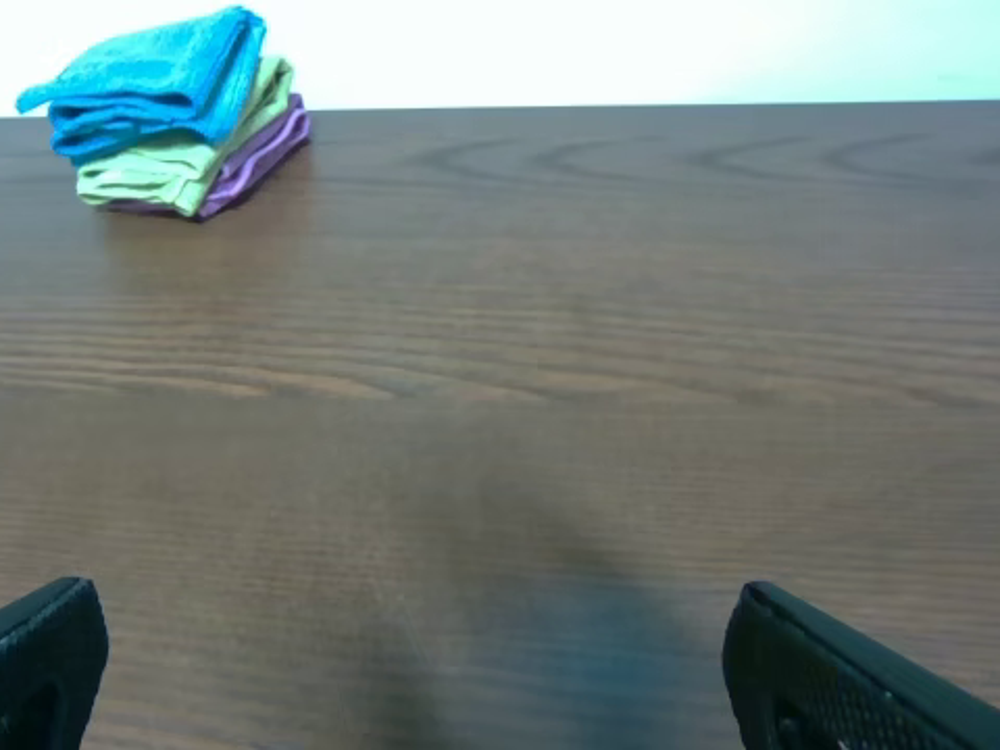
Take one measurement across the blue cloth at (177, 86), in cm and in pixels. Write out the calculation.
Real span ≈ 13.5 cm
Edges: (50, 120), (254, 67)
Apparent span = sqrt((254 - 50)^2 + (120 - 67)^2) = 211 px
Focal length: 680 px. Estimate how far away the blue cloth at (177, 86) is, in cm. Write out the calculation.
Distance from the camera = focal length * real span / apparent span = 680 * 13.5 / 211 = 43.5 cm
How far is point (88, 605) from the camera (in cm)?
9.3
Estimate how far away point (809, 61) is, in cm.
55.6
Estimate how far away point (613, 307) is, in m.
0.369
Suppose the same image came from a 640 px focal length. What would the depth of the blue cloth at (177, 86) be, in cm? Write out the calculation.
Distance from the camera = focal length * real span / apparent span = 640 * 13.5 / 211 = 40.9 cm
